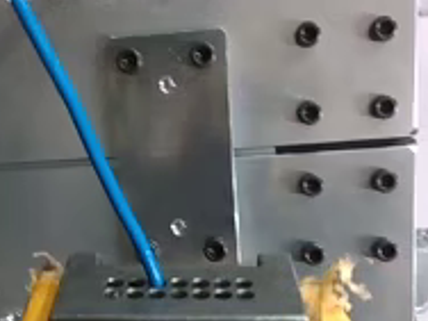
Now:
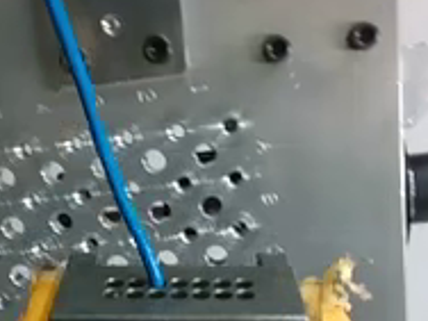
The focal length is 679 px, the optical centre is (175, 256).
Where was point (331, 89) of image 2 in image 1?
hidden
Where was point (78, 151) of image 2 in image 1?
hidden
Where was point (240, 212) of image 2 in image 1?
out of view
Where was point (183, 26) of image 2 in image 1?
[239, 230]
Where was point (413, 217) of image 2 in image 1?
out of view
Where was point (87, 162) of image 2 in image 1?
out of view
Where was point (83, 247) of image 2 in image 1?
out of view
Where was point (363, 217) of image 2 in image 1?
out of view
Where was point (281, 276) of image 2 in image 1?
on the gripper
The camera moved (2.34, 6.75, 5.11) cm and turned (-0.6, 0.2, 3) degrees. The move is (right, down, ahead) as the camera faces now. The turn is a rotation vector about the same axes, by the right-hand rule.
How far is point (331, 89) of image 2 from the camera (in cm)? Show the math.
Same point in image 1: hidden, so can't triangulate
Depth by eye ≈ 25.2 cm
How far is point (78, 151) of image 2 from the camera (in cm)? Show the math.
Same point in image 1: hidden, so can't triangulate
Depth by eye ≈ 26.5 cm
